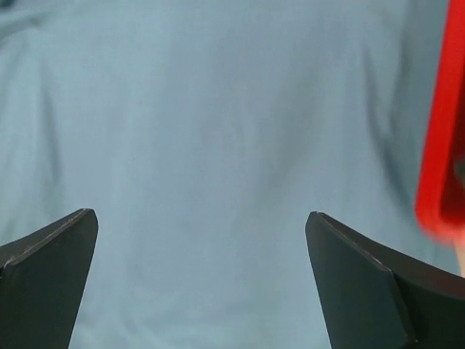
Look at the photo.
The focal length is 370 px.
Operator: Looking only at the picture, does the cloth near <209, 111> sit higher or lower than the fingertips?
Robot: Higher.
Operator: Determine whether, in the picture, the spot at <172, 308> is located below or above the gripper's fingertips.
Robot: Below.
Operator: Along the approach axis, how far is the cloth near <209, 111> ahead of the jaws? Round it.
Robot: 0.21 meters.
